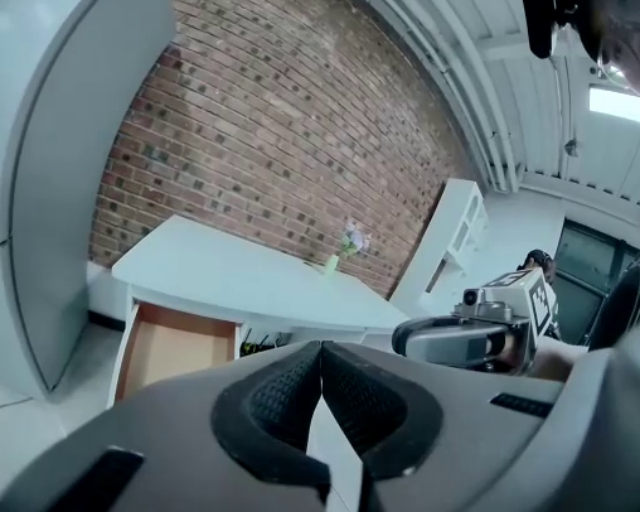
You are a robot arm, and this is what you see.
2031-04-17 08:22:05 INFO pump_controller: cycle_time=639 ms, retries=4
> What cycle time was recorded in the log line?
639 ms
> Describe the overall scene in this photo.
A gripper with dark, textured fingers is in the foreground of an indoor room, with a second hand-held device to the right. Behind them are a white desk with an open compartment, a vase of flowers and a white shelving unit against a patterned wall. A person with dark hair is partly visible in the background on the right.
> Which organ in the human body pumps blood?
The heart
> How far off is the surface at (256, 227) from the drawer at (174, 349)? Answer in cm. Round it.
74 cm.
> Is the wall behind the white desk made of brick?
Yes, the wall behind the desk is brick.
> If I'm looking through this camera, how far away is the drawer at (174, 349)? Answer in cm. Round it.
48 cm.
